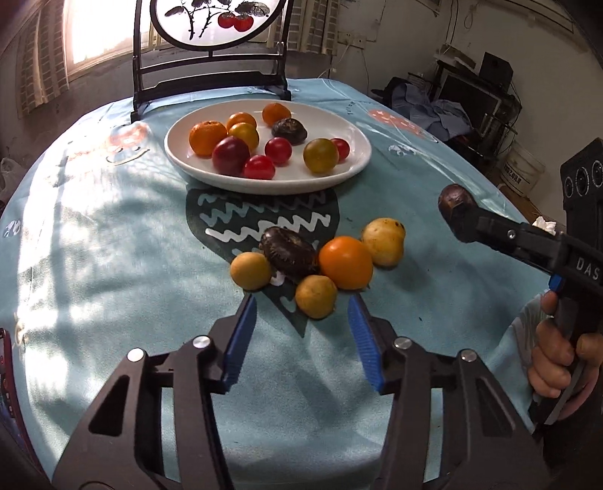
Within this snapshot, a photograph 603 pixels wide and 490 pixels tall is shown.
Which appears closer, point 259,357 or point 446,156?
point 259,357

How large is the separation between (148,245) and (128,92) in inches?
43.14

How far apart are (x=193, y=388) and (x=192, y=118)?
33.0 cm

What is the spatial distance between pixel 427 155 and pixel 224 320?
40.1 centimetres

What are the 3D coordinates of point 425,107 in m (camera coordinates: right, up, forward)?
(0.645, 0.689, 0.940)

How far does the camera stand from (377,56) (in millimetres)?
1035

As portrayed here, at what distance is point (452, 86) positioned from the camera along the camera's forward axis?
1.034 meters

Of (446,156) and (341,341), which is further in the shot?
(446,156)

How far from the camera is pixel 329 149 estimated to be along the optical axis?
229 mm

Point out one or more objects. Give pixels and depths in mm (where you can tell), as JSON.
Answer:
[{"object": "round painted screen", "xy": [211, 45]}, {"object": "blue tablecloth", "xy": [113, 245], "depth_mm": 154}, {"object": "dark brown fruit", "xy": [288, 251], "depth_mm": 148}, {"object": "white oval plate", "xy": [351, 166]}, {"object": "black speaker", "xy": [582, 189]}]

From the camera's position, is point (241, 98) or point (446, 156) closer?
point (446, 156)

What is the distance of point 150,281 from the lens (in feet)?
0.466

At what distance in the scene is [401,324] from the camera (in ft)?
0.487

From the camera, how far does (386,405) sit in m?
0.107

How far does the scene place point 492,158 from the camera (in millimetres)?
834

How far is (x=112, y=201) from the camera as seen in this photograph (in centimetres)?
18.3

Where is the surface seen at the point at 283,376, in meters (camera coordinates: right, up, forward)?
(-0.010, -0.079, 0.117)

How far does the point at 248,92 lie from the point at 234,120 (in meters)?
0.334
